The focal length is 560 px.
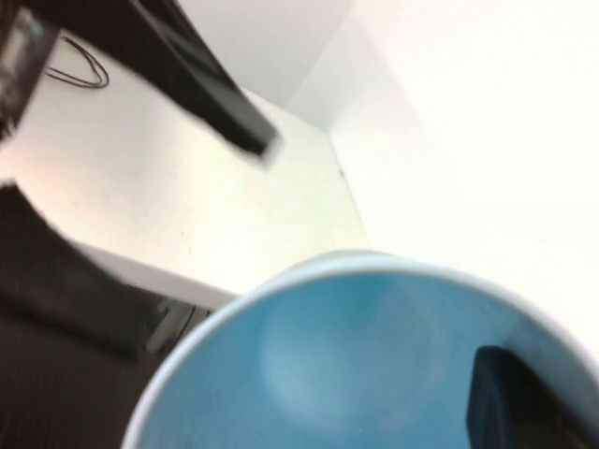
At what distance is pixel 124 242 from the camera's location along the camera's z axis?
58.8 cm

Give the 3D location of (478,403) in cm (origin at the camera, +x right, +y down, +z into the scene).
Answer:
(3.6, 3.3, 11.0)

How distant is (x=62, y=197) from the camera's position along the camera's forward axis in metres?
0.588

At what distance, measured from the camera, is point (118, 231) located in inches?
23.40

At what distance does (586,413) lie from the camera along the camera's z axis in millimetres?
92

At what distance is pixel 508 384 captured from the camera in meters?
0.095

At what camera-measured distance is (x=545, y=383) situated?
3.82 inches

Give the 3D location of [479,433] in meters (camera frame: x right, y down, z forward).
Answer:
(0.035, 0.038, 0.108)

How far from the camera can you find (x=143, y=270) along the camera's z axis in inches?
23.15

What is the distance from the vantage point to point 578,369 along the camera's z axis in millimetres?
101

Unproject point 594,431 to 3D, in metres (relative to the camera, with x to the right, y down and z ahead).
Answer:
(0.047, 0.031, 0.089)

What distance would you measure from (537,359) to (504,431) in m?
0.027

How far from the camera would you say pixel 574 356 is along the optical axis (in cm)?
10.6
